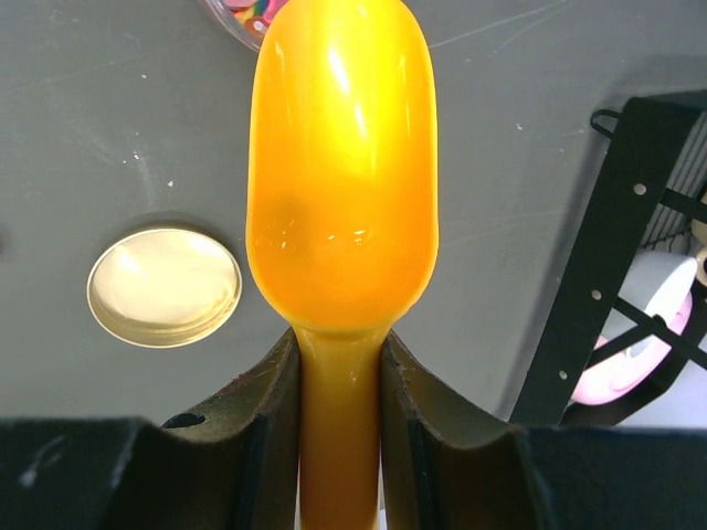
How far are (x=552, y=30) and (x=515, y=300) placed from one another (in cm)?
23.9

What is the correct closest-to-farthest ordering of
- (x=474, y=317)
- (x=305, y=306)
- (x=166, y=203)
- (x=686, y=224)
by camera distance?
(x=305, y=306) < (x=166, y=203) < (x=474, y=317) < (x=686, y=224)

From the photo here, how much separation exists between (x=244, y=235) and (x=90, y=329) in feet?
0.360

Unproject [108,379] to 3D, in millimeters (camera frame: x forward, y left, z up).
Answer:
(286, 163, -74)

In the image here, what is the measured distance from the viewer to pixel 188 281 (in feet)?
0.888

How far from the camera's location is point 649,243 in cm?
44.2

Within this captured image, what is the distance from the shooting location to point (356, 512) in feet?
0.381

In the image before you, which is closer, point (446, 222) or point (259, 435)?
point (259, 435)

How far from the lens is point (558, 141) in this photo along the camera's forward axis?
335 millimetres

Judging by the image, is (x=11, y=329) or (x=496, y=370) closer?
(x=11, y=329)

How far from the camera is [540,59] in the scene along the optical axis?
288mm

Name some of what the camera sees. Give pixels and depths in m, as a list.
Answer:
- yellow scoop [344, 166]: 0.112 m

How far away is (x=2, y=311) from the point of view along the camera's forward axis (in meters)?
0.236

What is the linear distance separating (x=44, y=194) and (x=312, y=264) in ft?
0.589

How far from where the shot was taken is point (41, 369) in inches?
10.32

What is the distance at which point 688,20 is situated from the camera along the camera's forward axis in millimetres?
322

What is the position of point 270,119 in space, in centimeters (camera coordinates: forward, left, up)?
(11.6, 2.2, 4.0)

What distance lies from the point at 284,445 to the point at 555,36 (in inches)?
12.32
